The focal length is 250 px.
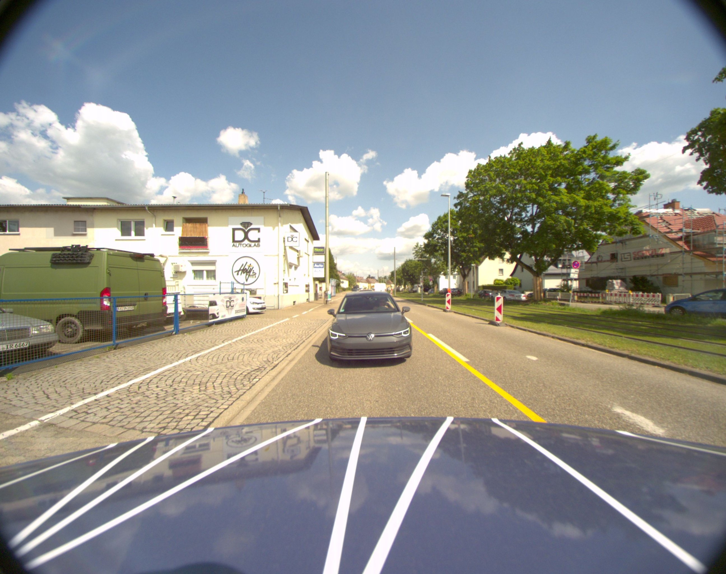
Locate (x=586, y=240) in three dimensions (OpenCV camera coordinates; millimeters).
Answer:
(19335, -4284, 22247)

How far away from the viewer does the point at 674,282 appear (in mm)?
24279

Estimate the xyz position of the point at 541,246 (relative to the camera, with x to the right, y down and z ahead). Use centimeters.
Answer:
(1361, -331, 1956)

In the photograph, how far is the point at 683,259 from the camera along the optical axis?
2337 cm

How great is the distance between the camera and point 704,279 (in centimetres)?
2202

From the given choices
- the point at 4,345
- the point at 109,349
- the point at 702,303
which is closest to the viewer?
the point at 4,345

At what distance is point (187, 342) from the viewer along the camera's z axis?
761 centimetres

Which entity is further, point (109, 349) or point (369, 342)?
point (109, 349)

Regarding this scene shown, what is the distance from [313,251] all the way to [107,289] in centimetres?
2222

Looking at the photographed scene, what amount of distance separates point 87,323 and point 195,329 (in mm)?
3576

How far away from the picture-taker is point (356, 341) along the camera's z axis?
189 inches

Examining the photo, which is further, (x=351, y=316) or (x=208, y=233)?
(x=208, y=233)

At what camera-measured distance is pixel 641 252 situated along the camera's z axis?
1023 inches

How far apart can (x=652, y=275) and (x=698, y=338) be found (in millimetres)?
24359

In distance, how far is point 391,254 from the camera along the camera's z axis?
52.6 m

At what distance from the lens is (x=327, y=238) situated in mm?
23539

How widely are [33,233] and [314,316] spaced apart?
69.5 ft

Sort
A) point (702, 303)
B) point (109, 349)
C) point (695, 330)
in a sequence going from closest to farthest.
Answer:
point (109, 349)
point (695, 330)
point (702, 303)

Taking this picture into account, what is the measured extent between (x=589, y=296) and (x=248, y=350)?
3256cm

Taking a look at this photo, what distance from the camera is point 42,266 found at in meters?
6.69

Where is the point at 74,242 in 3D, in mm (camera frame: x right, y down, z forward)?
(-20360, -3350, 17928)

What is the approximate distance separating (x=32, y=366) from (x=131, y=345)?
2556 mm

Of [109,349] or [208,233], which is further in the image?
[208,233]
